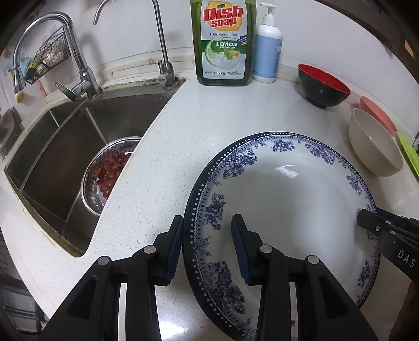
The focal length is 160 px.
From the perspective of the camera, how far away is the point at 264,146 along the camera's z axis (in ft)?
0.532

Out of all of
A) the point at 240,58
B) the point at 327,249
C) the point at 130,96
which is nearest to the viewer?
the point at 327,249

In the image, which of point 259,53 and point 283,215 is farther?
point 259,53

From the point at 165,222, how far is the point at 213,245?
0.052 meters

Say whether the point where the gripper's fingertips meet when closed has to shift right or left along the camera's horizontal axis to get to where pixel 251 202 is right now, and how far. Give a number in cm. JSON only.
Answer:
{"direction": "right", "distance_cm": 4.0}

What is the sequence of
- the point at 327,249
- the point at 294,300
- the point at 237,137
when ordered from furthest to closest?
the point at 237,137 > the point at 327,249 > the point at 294,300

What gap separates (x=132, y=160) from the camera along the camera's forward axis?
18.3cm

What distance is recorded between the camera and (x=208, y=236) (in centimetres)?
11.4

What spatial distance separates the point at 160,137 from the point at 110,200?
10.2 centimetres

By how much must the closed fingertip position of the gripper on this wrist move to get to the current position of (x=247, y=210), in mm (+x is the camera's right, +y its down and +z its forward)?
(34, -7, 4)

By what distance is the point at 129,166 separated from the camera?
178 mm

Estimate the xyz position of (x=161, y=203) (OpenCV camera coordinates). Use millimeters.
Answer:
(-44, 24, 149)

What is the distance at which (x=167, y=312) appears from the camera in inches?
3.67

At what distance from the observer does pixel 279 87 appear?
0.285 meters

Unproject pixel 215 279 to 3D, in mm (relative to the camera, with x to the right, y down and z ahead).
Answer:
(6, 70, 96)

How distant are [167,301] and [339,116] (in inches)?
16.36

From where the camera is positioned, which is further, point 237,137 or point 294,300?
point 237,137

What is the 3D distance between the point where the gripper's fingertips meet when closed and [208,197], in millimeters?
19

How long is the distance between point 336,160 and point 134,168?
0.246 meters

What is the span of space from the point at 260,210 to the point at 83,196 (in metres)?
0.413

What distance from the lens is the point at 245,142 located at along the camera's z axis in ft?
0.530

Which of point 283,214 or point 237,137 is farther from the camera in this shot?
point 237,137

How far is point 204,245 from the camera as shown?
4.30 inches

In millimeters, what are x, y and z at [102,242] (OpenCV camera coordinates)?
(-105, 64, 127)

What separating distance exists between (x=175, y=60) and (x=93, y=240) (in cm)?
42.8

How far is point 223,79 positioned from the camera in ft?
0.860

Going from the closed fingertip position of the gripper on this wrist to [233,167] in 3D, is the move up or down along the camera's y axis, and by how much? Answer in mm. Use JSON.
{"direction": "up", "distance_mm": 44}
